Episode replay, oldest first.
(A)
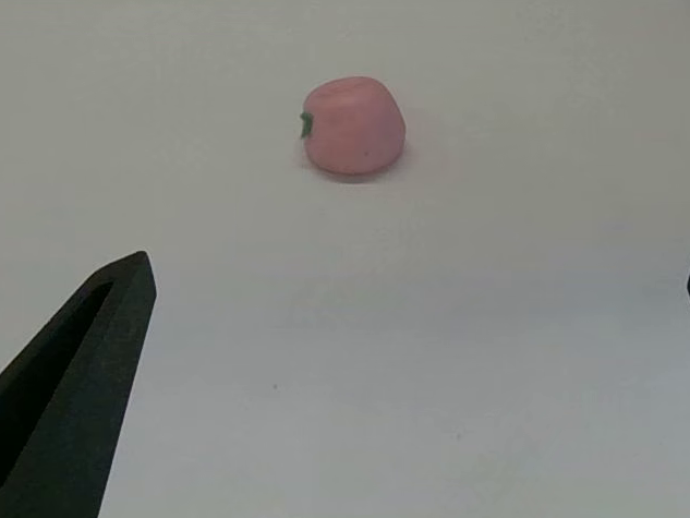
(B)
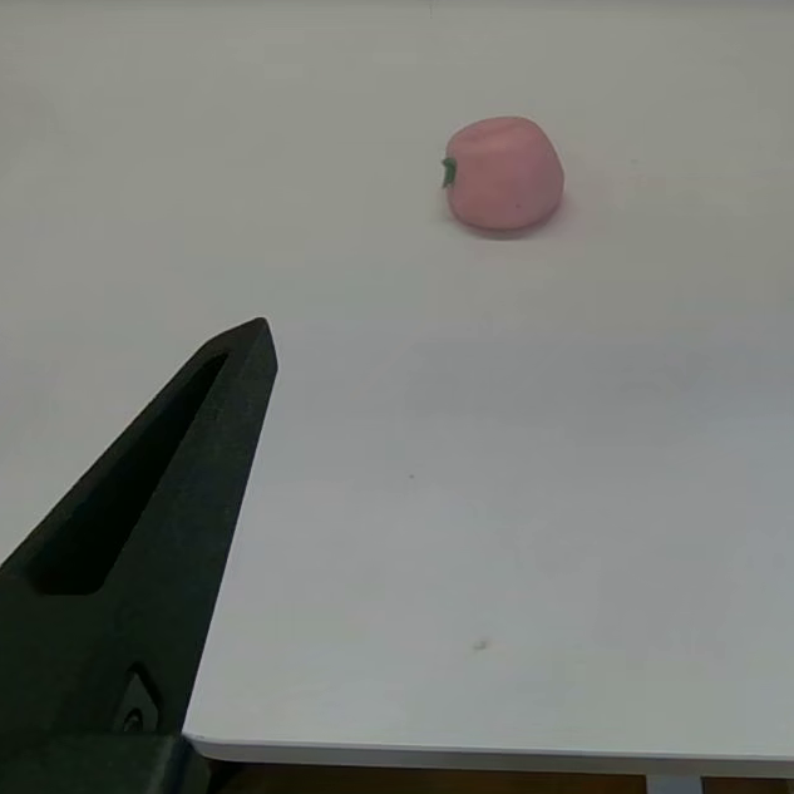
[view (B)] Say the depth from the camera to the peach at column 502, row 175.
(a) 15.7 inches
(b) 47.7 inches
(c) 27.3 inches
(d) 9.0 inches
a
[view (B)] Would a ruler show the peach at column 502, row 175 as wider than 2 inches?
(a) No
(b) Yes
b
